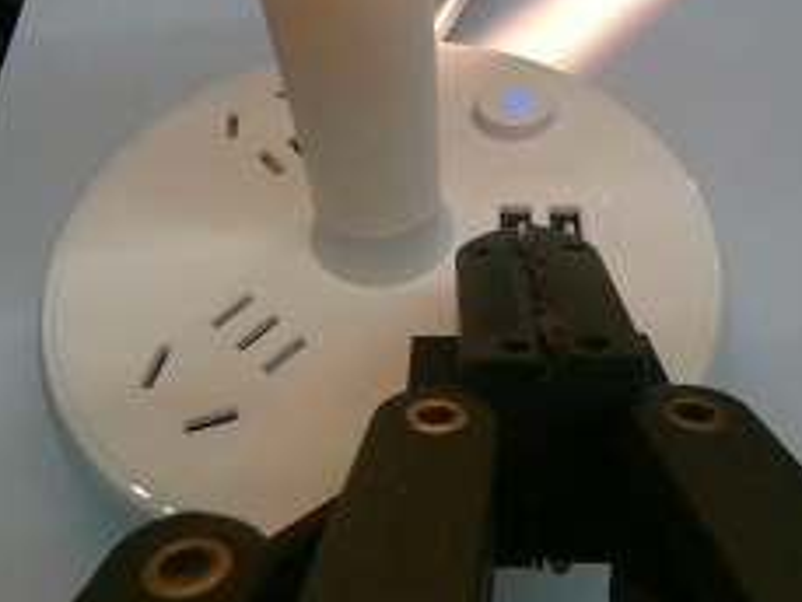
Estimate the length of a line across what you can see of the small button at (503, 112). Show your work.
Physical span ≈ 1.5 cm
Edges: (474, 112), (551, 112)
Span in pixels = 551 − 474 = 77 px
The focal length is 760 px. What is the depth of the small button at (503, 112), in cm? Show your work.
Depth = focal length × physical span / span in pixels = 760 × 1.5 / 77 = 14.8 cm
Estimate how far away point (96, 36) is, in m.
0.227
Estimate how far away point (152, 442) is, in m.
0.112
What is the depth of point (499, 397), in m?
0.079
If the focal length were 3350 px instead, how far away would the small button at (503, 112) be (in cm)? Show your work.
Depth = focal length × physical span / span in pixels = 3350 × 1.5 / 77 = 65.3 cm
